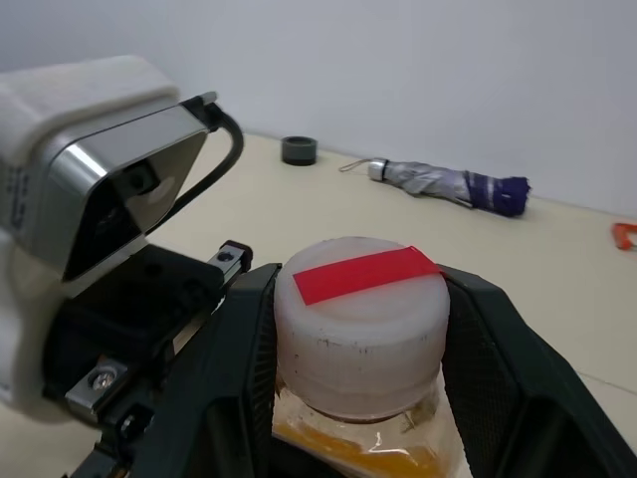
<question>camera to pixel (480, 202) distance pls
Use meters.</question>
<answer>~0.551 meters</answer>
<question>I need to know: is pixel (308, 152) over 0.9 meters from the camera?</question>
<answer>no</answer>
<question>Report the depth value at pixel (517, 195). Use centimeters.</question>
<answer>~52.7 centimeters</answer>
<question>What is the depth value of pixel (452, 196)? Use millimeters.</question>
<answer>~568 millimeters</answer>
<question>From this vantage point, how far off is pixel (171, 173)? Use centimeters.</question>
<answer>~11.6 centimeters</answer>
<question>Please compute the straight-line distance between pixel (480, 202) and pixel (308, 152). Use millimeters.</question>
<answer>~286 millimeters</answer>
